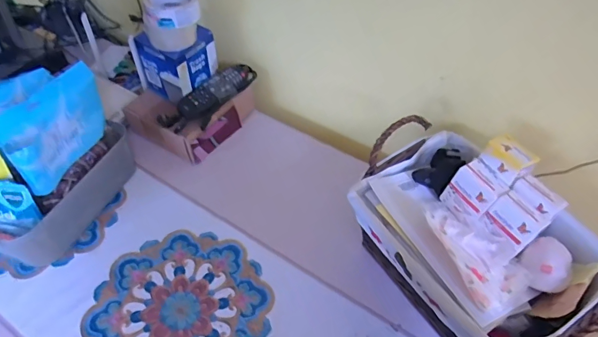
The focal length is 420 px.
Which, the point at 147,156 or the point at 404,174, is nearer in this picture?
the point at 404,174

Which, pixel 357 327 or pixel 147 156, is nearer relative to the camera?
pixel 357 327

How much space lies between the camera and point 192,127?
834mm

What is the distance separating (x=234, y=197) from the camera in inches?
31.17

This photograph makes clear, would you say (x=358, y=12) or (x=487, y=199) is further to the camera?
(x=358, y=12)

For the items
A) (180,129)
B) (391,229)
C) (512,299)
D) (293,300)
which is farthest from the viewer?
(180,129)

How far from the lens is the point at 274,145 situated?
2.766ft

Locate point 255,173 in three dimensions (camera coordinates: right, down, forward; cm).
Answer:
(-8.4, 0.9, 81.2)

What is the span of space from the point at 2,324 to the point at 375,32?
0.82m

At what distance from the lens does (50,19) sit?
3.805 ft

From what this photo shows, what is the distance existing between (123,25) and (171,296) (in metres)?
0.79

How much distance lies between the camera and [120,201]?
80.4 centimetres

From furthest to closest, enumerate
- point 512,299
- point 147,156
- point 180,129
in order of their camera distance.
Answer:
point 147,156 → point 180,129 → point 512,299

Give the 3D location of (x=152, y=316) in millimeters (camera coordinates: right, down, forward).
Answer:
(-229, 232, 660)

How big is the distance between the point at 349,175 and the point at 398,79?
0.809 feet

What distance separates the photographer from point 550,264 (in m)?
0.55

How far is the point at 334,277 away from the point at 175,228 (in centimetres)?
30.4

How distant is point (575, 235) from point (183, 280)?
0.60 meters

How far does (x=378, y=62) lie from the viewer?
873 mm

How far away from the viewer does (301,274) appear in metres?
0.70

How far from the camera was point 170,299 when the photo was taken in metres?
0.68

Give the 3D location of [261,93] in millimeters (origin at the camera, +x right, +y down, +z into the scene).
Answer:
(-88, -174, 979)

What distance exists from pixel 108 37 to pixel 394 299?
1029 mm
